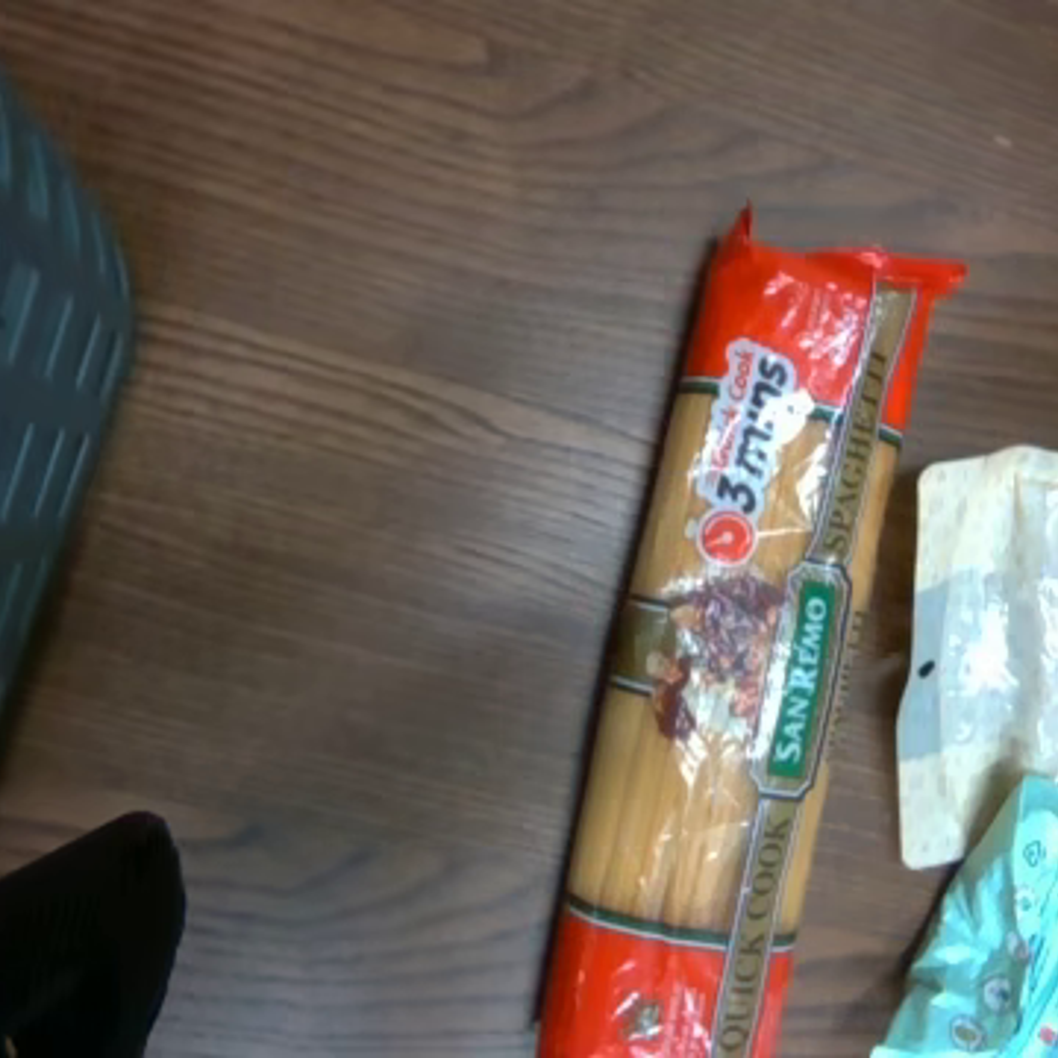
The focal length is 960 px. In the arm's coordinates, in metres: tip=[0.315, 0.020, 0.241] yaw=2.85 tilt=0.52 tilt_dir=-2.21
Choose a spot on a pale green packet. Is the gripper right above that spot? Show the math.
Pale green packet: pixel (1053, 894)
Spot straight below the gripper: (527, 645)
Offset right in the picture ~ 0.187 m
Offset up in the picture ~ -0.088 m
Picture right, in the arm's axes = (cos(yaw), sin(yaw)) = (cos(2.85), sin(2.85)) = (-0.958, 0.287)
Picture up, in the arm's axes = (-sin(yaw), cos(yaw)) = (-0.287, -0.958)
Move = offset right * picture right + offset up * picture up = 0.187 * (-0.958, 0.287) + (-0.088) * (-0.287, -0.958) = (-0.154, 0.138) m
Goal = tip + move = (0.315, 0.020) + (-0.154, 0.138) = (0.161, 0.158) m
Length of the move = sqrt((-0.154)**2 + 0.138**2) = 0.207 m
Lined up (within 0.02 m)? 0.207 >= 0.02, so no
